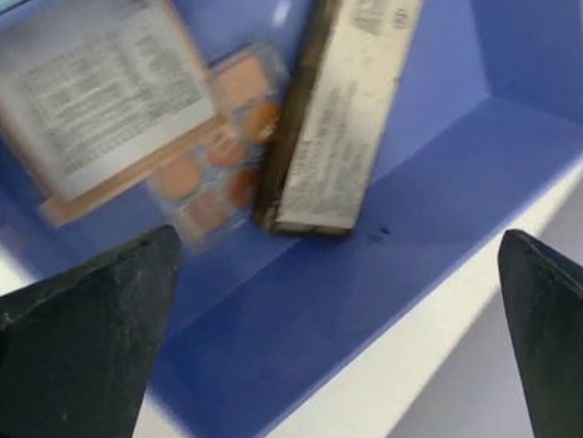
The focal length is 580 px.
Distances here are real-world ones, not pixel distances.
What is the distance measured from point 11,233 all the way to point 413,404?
12.61 inches

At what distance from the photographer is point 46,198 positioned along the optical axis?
0.20 metres

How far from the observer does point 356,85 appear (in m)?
0.24

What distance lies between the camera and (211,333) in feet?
0.89

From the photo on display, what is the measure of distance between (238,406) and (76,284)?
0.465ft

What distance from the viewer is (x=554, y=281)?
0.344 ft

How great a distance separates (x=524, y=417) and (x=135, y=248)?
34.1 cm

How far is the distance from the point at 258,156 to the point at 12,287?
10.6 centimetres

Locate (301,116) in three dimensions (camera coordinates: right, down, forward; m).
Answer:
(0.004, -0.042, 0.234)

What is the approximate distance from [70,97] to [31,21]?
0.03 m

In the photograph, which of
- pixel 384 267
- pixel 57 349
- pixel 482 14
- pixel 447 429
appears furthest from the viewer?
pixel 447 429

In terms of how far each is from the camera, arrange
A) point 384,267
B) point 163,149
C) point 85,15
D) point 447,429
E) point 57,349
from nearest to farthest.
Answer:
point 57,349 → point 85,15 → point 163,149 → point 384,267 → point 447,429

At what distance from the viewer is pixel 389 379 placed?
1.246ft

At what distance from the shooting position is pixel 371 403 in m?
0.38

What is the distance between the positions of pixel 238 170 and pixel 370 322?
8.4 cm

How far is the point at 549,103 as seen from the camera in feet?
0.92

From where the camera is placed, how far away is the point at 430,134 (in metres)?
0.30

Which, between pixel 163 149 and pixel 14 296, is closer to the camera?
pixel 14 296

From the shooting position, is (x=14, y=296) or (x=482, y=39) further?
(x=482, y=39)

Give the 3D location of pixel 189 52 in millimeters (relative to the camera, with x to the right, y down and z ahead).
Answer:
(-35, -58, 203)

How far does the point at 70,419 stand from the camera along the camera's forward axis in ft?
0.34

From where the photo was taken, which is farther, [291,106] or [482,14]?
[482,14]

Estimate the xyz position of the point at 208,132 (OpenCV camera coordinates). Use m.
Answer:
(-0.029, -0.031, 0.212)
